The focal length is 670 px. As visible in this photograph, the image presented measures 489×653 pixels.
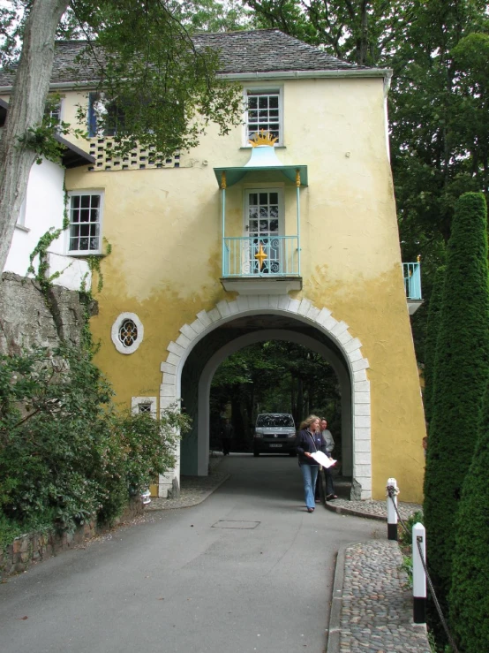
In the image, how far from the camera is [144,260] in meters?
15.0

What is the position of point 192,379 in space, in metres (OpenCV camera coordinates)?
(-1.47, 1.51, 19.03)

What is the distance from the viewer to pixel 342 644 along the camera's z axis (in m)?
5.38

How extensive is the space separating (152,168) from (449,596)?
38.8ft

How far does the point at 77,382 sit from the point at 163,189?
7.23 m

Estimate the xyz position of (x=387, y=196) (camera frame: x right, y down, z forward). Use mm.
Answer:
(3127, -2846, 14633)

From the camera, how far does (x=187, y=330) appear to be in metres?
14.7

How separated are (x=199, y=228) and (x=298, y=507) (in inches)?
252

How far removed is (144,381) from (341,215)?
5673 millimetres

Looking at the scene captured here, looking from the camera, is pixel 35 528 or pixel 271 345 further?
pixel 271 345

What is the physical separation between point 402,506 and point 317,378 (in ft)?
59.6

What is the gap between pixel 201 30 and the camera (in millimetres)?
27344

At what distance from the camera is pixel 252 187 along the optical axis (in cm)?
1509

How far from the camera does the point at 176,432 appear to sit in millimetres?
13594

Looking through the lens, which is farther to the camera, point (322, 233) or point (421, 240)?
point (421, 240)

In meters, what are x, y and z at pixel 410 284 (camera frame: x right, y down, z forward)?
(3.87, -0.99, 15.52)

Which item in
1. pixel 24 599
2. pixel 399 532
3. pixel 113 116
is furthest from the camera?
pixel 113 116

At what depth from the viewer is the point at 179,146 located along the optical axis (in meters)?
10.9

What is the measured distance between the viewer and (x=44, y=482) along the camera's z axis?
28.5 ft

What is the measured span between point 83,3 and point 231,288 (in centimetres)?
627

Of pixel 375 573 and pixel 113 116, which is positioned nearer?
pixel 375 573

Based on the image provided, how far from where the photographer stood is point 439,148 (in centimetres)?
2317

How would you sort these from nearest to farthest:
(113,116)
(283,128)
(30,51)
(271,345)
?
(30,51) → (113,116) → (283,128) → (271,345)
